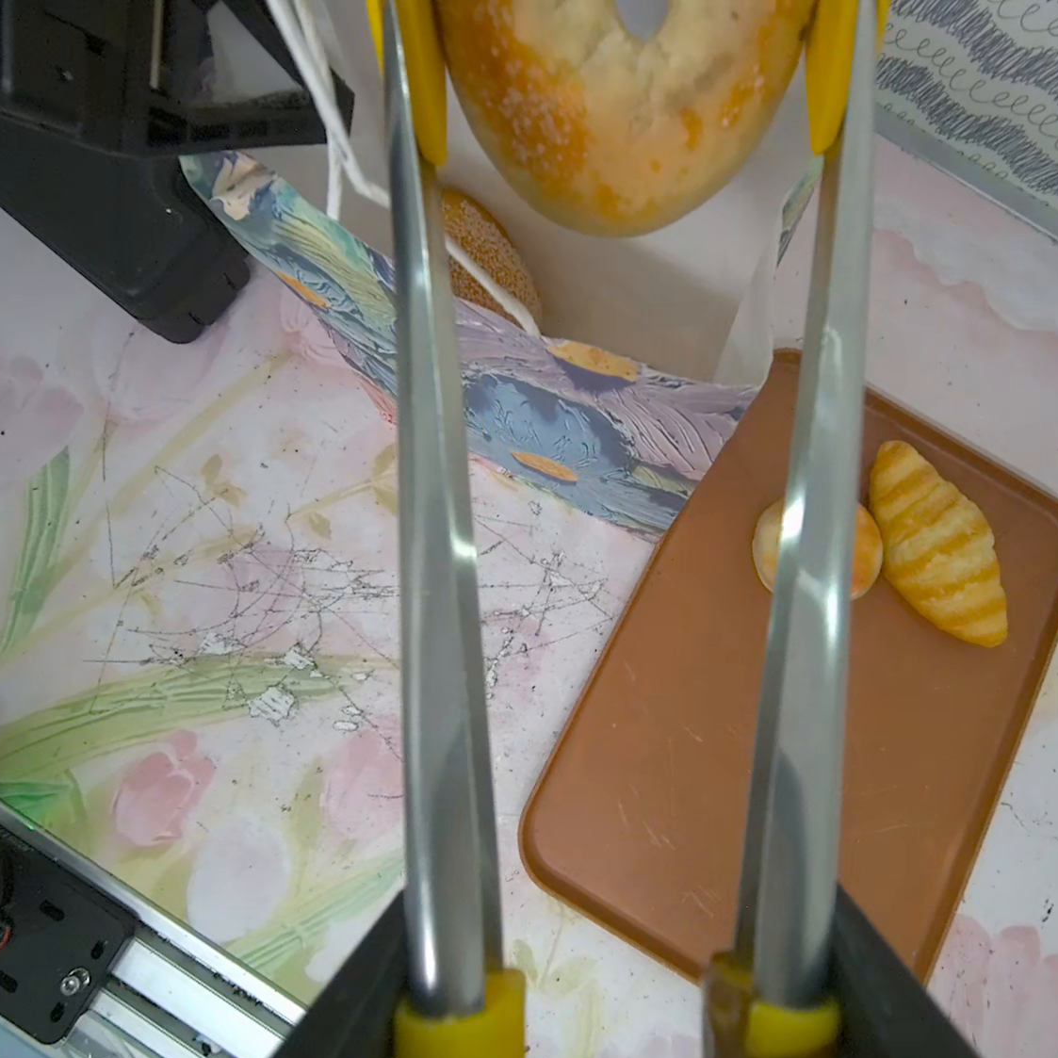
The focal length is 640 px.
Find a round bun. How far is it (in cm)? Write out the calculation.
Pixel: (614, 123)
Edge pixels: (466, 117), (773, 117)
Span in pixels = 773 - 466 = 307 px
Actual span ~ 5.1 cm
Distance = focal length * actual span / span in pixels = 640 * 5.1 / 307 = 10.6 cm
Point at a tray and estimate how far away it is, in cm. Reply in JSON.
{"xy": [633, 818], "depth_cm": 40.6}
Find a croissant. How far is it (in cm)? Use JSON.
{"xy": [941, 567], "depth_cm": 40.2}
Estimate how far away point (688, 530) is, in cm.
43.7
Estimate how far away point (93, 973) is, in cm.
36.7
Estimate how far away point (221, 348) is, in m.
0.439
